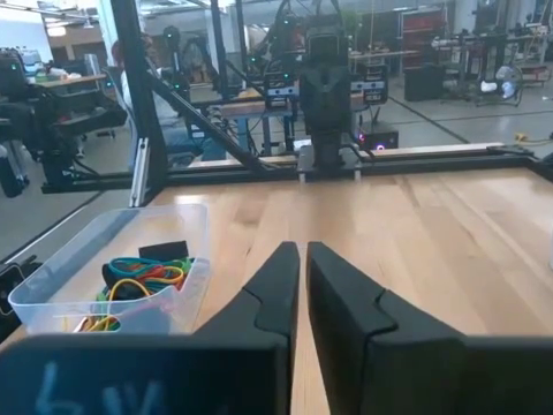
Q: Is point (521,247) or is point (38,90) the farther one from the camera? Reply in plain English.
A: Of the two, point (521,247) and point (38,90), the farther is point (38,90).
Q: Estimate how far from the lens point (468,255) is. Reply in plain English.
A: The distance from the camera to point (468,255) is 45.2 cm.
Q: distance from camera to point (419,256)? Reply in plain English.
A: Point (419,256) is at a depth of 45.8 cm.
